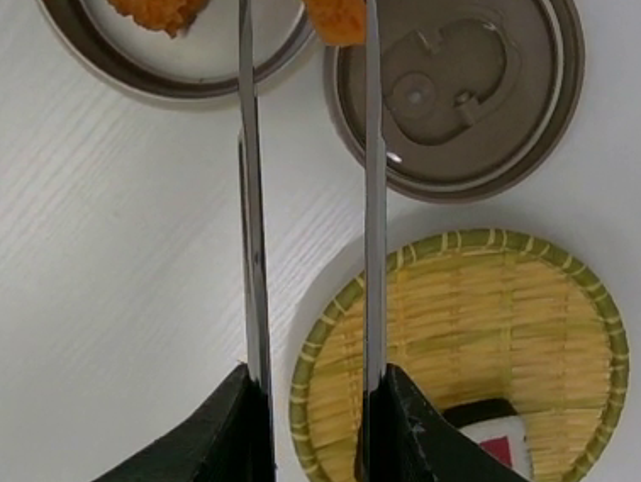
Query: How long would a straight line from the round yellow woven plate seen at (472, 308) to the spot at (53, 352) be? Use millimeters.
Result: approximately 207 mm
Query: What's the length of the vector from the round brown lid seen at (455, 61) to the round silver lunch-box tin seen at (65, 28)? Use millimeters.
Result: approximately 164 mm
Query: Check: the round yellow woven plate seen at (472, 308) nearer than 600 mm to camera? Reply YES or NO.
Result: YES
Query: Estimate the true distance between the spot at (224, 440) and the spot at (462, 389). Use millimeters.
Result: approximately 271 mm
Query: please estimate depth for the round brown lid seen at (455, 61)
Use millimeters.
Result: approximately 303 mm
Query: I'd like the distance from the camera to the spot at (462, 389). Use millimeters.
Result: approximately 347 mm
